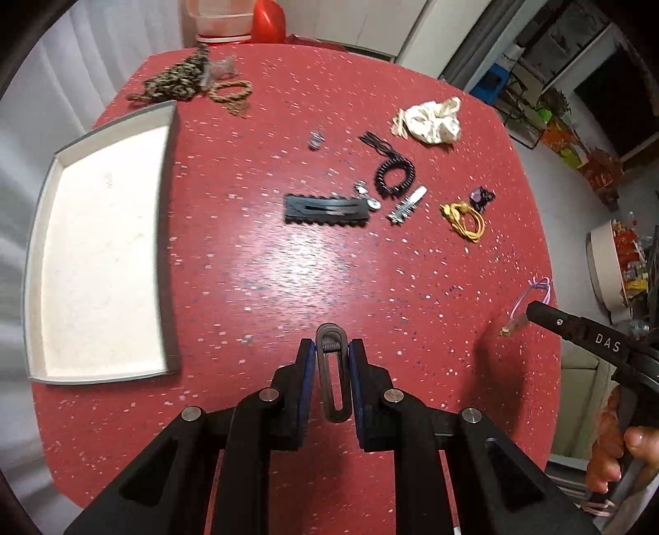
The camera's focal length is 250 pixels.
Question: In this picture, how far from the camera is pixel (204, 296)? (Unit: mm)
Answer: 198

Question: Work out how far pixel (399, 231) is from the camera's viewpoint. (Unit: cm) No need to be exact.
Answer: 25

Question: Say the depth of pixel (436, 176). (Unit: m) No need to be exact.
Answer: 0.29

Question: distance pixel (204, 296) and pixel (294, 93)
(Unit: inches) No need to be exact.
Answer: 11

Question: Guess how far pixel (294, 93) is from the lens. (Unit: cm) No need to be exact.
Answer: 27

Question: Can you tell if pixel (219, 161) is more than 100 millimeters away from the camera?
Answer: yes

